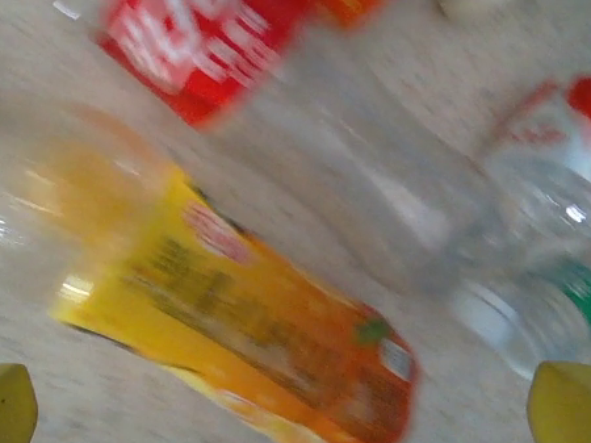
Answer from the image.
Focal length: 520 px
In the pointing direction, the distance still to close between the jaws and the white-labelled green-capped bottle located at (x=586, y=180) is 12 centimeters.
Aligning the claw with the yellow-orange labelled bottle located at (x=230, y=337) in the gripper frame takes 1 centimeter left and 4 centimeters down.
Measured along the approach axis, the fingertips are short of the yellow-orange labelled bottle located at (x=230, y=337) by 6 centimeters.
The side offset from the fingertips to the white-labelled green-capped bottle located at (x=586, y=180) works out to 12 centimeters right.
